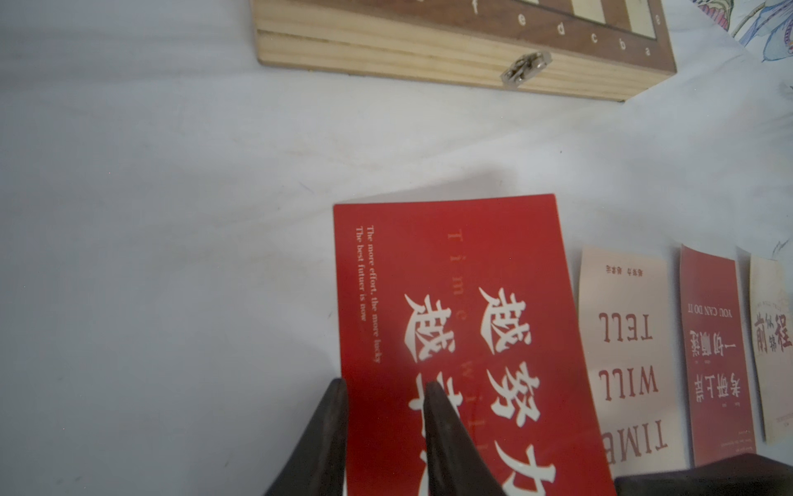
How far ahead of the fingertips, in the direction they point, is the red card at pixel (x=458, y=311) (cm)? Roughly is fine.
2 cm.

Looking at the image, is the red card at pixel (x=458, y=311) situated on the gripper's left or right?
Right.

